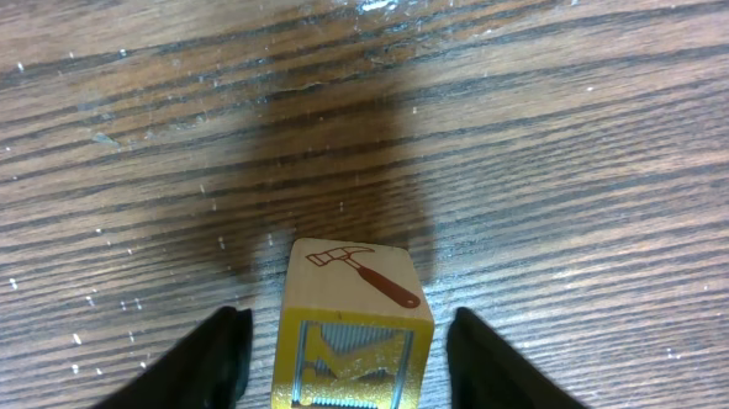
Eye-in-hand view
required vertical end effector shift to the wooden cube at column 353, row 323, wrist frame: 0.6 inches up
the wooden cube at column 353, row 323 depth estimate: 3.0 inches
